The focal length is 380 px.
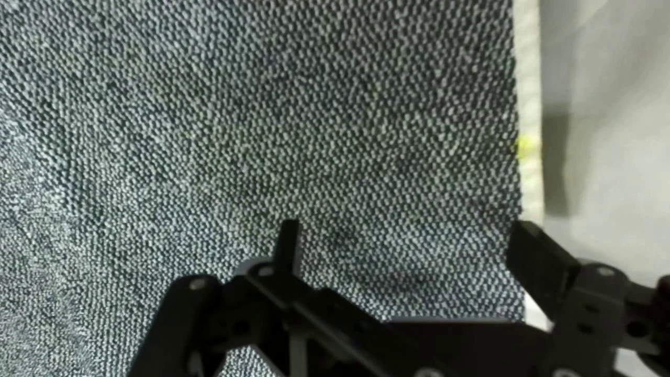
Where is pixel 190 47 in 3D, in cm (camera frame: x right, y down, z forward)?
(-5.7, -5.7, 15.3)

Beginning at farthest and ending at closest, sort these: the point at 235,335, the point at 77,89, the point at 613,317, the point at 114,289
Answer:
the point at 114,289, the point at 77,89, the point at 235,335, the point at 613,317

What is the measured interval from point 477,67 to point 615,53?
2.25 inches

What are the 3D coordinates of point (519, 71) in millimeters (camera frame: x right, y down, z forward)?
(65, -42, 135)

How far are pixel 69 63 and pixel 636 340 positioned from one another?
9.08 inches

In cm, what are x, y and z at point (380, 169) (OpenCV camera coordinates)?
(1.8, -0.8, 15.7)

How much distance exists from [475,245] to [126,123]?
0.524 ft

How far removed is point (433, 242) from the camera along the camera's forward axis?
165 millimetres

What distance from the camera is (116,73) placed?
163mm

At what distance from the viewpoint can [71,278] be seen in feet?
0.68

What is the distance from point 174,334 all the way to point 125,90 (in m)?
0.12

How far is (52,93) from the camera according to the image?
0.552 ft

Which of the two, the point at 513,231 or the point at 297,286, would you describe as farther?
the point at 513,231

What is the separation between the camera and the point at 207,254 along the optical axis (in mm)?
186

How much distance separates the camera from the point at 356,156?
15.7 cm

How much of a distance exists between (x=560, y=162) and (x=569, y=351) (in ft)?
0.36

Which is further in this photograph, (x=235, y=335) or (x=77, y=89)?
(x=77, y=89)

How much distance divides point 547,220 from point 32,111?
23.6 centimetres

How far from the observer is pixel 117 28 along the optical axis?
15.5cm

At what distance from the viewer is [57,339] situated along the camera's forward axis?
0.743 feet

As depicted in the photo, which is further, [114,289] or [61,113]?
[114,289]

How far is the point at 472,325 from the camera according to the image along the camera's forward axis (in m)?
0.09

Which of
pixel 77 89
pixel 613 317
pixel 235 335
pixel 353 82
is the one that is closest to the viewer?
pixel 613 317
